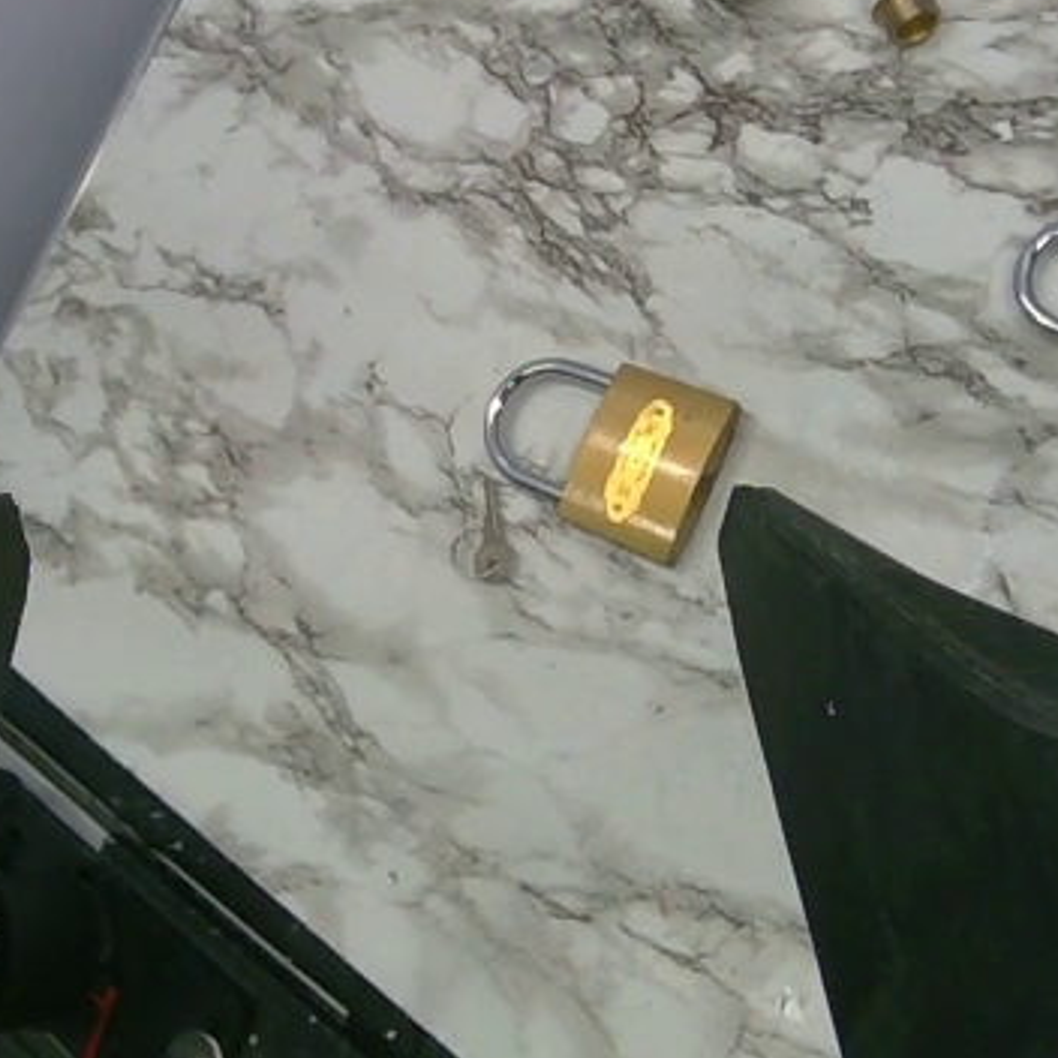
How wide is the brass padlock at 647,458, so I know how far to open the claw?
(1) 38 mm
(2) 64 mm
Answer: 2
